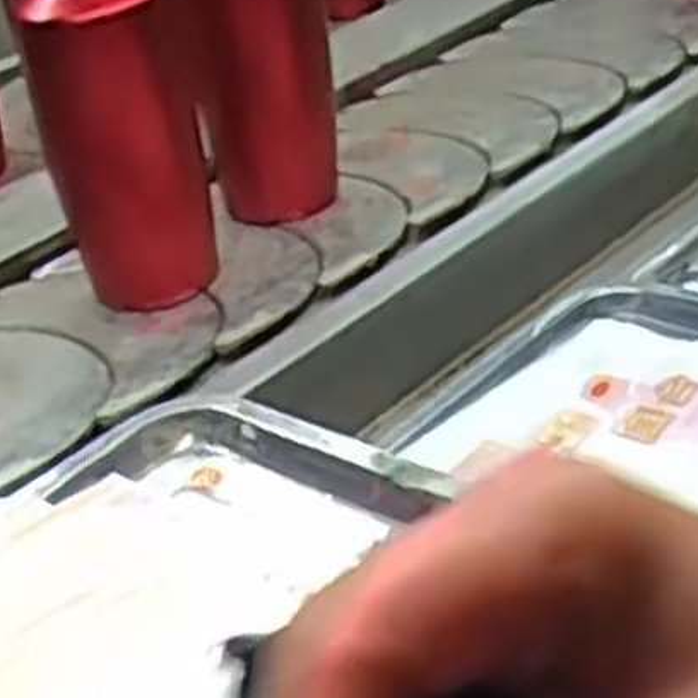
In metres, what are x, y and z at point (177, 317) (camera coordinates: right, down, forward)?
(-0.094, -0.017, 0.728)

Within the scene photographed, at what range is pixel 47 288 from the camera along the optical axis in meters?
0.790

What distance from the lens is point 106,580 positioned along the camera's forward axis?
50.2 centimetres

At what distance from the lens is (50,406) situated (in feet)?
2.178

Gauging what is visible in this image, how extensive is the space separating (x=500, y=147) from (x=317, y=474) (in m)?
0.412

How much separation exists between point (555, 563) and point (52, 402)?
50.9 centimetres

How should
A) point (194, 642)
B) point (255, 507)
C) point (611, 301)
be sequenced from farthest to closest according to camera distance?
1. point (611, 301)
2. point (255, 507)
3. point (194, 642)

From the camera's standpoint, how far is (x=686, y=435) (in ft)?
1.962

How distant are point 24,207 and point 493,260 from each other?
1.050 feet

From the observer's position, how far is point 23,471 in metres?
0.613

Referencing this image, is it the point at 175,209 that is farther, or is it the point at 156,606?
the point at 175,209

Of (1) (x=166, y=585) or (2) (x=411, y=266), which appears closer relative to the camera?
(1) (x=166, y=585)

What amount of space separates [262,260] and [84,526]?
27.1 cm

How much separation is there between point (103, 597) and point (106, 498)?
0.050 m

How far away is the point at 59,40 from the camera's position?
27.25 inches

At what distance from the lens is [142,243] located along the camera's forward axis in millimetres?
751

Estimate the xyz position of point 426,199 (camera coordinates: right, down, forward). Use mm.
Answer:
(48, -92, 813)

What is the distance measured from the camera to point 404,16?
111.9 cm

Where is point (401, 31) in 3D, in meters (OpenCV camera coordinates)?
(0.044, -0.268, 1.123)

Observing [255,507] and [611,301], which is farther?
[611,301]

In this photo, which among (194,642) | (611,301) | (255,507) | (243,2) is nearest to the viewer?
(194,642)

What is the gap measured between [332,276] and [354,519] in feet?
0.860

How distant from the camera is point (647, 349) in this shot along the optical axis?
67.7 cm
